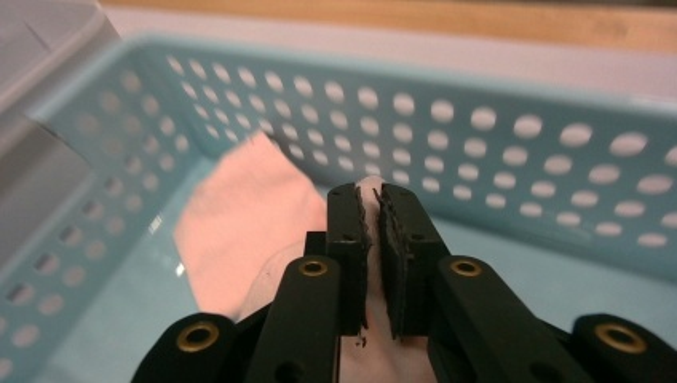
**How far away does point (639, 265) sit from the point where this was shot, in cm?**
14.9 cm

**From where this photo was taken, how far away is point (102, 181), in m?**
0.173 m

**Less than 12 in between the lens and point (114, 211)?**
yes

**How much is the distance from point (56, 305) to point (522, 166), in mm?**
221 mm

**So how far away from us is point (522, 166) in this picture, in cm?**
13.5 cm

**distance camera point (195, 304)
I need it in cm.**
17.4 cm

